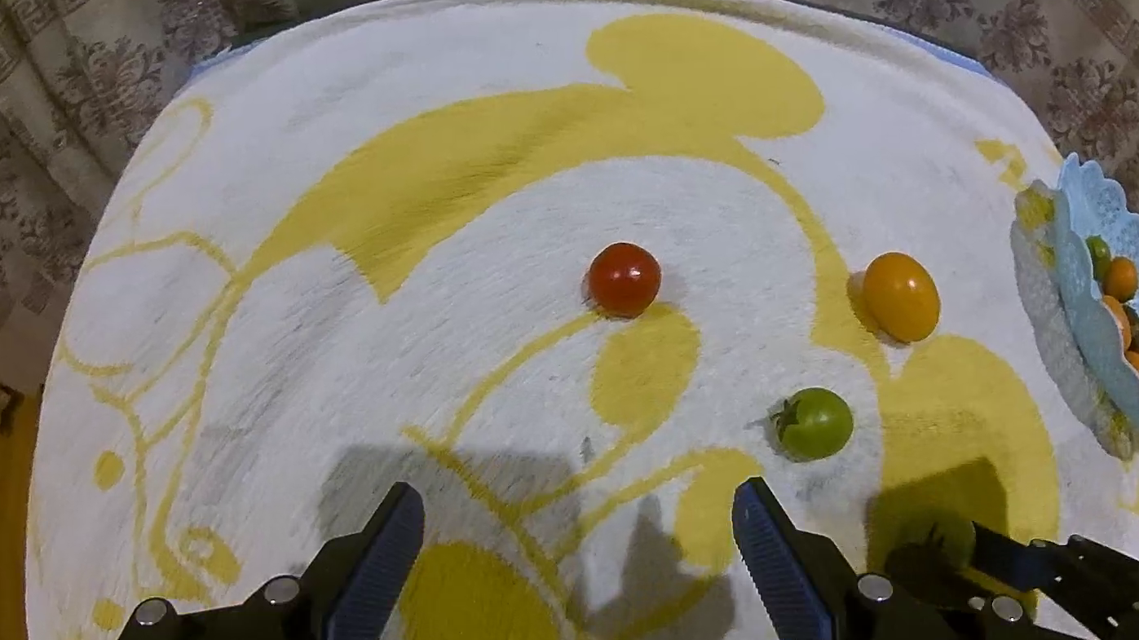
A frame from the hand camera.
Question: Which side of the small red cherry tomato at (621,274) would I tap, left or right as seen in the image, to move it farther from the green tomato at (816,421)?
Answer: right

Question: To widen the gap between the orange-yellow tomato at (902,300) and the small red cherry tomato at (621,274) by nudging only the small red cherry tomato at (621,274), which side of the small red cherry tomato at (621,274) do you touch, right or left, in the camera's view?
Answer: right

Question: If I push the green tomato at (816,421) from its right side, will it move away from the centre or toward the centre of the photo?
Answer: toward the centre

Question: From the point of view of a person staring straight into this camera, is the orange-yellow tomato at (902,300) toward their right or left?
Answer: left

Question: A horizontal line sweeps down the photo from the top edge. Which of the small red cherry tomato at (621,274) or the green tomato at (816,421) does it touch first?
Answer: the small red cherry tomato

